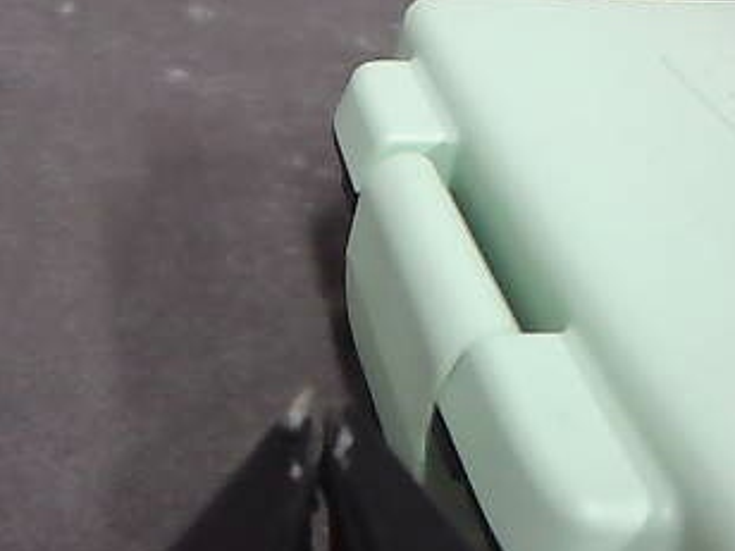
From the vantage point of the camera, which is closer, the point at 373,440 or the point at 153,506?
the point at 373,440

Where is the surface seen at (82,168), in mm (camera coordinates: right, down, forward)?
(-104, -39, 390)

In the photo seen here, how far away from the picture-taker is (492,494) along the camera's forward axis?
0.203m

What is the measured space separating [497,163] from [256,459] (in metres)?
0.172

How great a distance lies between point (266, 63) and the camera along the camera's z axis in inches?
18.96

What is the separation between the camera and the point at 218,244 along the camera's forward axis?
36.5 centimetres

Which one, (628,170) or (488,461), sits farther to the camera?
(628,170)

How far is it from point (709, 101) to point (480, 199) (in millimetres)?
78

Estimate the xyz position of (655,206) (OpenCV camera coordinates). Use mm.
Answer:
(66, -16, 251)

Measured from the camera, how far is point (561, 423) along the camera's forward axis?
201mm

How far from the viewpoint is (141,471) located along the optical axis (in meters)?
0.281

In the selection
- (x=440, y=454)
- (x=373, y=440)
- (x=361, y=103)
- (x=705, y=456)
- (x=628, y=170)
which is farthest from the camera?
(x=361, y=103)

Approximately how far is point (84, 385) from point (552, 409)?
150mm

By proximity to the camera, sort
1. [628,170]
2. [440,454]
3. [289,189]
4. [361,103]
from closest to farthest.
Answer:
[440,454] → [628,170] → [361,103] → [289,189]

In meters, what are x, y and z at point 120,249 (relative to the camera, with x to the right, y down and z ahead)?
(-0.081, -0.009, 0.355)

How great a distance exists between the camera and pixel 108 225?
36.5 centimetres

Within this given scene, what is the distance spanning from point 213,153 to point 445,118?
0.147 meters

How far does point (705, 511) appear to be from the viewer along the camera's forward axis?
18.2 cm

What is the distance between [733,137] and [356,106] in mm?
100

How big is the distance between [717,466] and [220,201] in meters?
0.235

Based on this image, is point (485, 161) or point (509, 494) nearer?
point (509, 494)

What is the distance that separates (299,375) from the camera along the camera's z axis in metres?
0.319

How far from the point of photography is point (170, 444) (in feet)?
0.952
